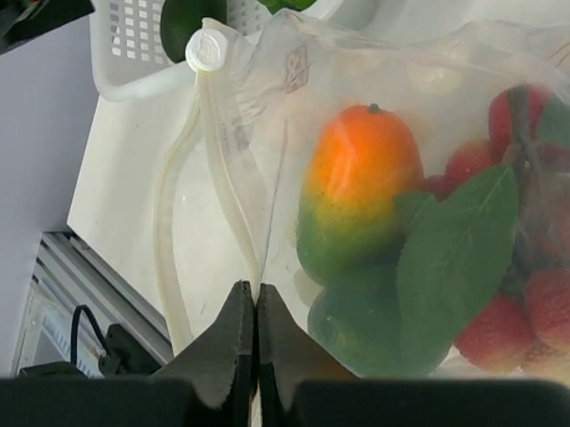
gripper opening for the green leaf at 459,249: 1.7 in
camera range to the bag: 8.9 in
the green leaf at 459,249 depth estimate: 8.0 in
